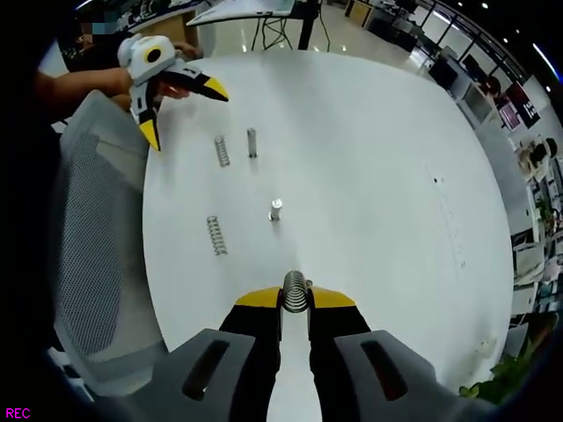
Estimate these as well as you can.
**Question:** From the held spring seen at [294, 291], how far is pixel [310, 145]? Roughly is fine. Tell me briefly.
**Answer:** Somewhere around 10 inches.

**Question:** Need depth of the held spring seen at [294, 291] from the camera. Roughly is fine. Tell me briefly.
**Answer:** Maybe 5 inches.

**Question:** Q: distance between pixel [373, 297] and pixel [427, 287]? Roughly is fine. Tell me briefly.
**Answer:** Around 5 inches.

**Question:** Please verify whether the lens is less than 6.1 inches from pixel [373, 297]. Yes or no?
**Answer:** no

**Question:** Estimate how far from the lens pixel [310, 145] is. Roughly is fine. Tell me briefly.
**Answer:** Somewhere near 12 inches.

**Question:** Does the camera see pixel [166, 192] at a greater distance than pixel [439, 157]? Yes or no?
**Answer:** no

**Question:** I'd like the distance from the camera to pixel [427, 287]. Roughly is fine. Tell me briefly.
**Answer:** The depth is 10 inches.

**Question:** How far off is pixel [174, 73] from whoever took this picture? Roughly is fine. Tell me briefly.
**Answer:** Close to 7 inches.

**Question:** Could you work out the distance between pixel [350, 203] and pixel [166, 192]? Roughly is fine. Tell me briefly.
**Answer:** My estimate is 11 inches.

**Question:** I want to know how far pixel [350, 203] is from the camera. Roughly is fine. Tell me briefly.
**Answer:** Roughly 11 inches.

